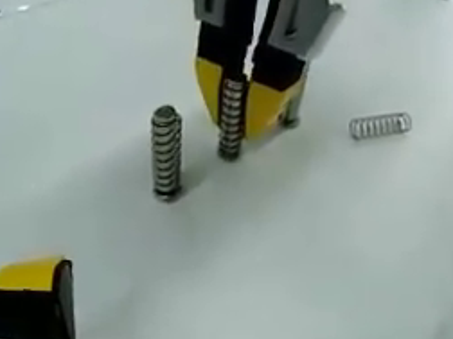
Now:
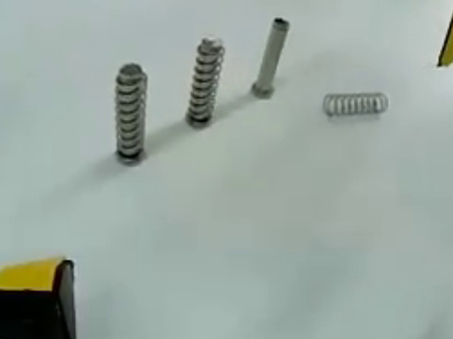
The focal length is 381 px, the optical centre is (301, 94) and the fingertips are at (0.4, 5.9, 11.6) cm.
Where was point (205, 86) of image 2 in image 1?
[235, 122]
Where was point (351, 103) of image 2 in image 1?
[376, 125]
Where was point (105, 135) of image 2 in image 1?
[140, 174]
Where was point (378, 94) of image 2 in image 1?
[401, 113]
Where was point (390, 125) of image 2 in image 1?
[414, 144]
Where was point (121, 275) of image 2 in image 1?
[153, 304]
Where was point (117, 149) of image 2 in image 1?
[154, 188]
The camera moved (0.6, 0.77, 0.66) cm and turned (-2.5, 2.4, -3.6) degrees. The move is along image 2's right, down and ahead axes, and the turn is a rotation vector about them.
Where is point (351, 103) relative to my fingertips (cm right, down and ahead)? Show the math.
Same point in image 1: (376, 125)
Lens distortion: small
Corrected for the turn = (376, 125) rotated by (2.5, -2.4, 3.6) degrees = (358, 112)
Disparity in y = 112 - 103 = 9 px, too small to triangulate
Depth by eye ≈ 28.5 cm
Right of the camera = (x - centre x) × depth / focal length = (351 - 301) × 28.5 / 381 = 3.7 cm
Down from the camera = (y - centre y) × depth / focal length = (103 - 94) × 28.5 / 381 = 0.7 cm
From the fingertips = (right, down, depth) - fingertips = (3.7, 0.7, 28.5) - (0.4, 5.9, 11.6) = (3.3, -5.2, 16.9) cm
If I closed now, would that point be between the fingertips? no
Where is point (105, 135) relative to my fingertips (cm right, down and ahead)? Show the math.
Same point in image 1: (140, 174)
Lens distortion: too large to triangulate
Depth by eye ≈ 20.1 cm
Right of the camera ≈ -11.5 cm
Down from the camera ≈ 2.4 cm
From the fingertips = (right, down, depth) - fingertips = (-11.5, 2.4, 20.1) - (0.4, 5.9, 11.6) = (-11.9, -3.5, 8.5) cm
If I closed now, would that point be between the fingertips? no
